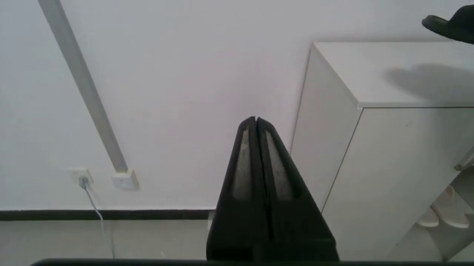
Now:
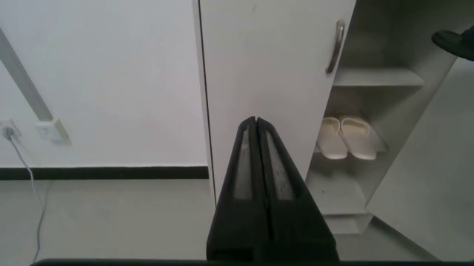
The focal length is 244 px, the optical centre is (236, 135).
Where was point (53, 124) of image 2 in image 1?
[129, 176]
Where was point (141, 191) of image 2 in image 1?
[206, 233]
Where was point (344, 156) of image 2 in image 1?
[436, 224]
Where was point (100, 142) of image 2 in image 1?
[170, 189]
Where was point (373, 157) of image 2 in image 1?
[466, 226]
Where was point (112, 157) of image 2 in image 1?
[178, 201]
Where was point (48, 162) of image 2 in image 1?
[115, 204]
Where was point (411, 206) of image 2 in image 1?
out of view
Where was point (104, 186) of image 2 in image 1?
[167, 227]
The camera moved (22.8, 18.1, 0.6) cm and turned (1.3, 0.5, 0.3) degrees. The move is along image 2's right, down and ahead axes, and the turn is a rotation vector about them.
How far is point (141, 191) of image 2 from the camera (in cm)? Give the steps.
In image 1: (206, 233)
Lens distortion: small
Corrected for the turn = (206, 233) rotated by (-1.3, -0.5, -0.3) degrees = (204, 240)
Parallax in x = 204 - 141 = 63 px
Pixels from centre = 204 - 236 = -32 px
Depth = (focal length * move right - pixels from centre * move ahead) / parallax = (244 * 22.8 - (-32) * 0.6) / 63 = (5563.2 - (-19.2)) / 63 = 5582.4 / 63 = 88.6 cm
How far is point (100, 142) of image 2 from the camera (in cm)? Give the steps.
In image 1: (170, 189)
Lens distortion: small
Corrected for the turn = (170, 189) rotated by (-1.3, -0.5, -0.3) degrees = (168, 195)
Parallax in x = 168 - 100 = 68 px
Pixels from centre = 168 - 236 = -68 px
Depth = (focal length * move right - pixels from centre * move ahead) / parallax = (244 * 22.8 - (-68) * 0.6) / 68 = (5563.2 - (-40.8)) / 68 = 5604 / 68 = 82.4 cm
